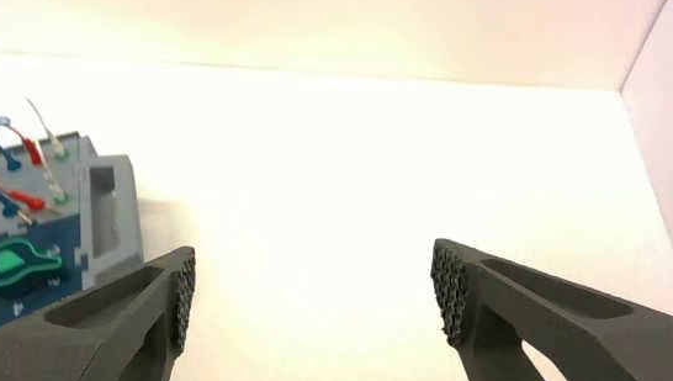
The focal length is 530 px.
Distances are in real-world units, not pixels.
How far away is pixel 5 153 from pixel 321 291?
33.5cm

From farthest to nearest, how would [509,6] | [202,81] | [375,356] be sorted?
[202,81] > [509,6] > [375,356]

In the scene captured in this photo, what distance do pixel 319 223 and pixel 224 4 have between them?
0.311 metres

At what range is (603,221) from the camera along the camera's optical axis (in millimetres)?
559

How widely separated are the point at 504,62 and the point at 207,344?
485 millimetres

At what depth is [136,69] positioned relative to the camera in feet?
2.327

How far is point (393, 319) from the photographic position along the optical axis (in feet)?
1.580

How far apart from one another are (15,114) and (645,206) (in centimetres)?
75.6

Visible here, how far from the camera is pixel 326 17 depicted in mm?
642

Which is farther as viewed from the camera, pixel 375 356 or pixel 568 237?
pixel 568 237

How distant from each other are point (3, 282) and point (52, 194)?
0.103 m

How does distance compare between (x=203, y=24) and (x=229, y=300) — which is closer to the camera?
(x=229, y=300)

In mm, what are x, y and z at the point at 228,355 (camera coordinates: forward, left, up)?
(455, 95, -143)

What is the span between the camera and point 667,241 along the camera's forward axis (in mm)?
549

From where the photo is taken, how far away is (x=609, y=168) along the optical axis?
0.607 meters

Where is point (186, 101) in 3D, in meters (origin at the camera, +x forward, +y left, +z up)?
(0.666, 0.197, 0.116)

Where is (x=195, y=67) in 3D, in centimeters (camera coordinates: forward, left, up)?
(71.3, 19.9, 17.3)

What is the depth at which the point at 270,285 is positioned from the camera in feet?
1.641

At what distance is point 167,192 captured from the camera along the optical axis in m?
0.570

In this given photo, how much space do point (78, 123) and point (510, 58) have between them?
55.0 centimetres

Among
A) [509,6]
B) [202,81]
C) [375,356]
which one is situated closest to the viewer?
[375,356]

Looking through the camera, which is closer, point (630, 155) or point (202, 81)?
point (630, 155)

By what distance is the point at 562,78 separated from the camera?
679mm
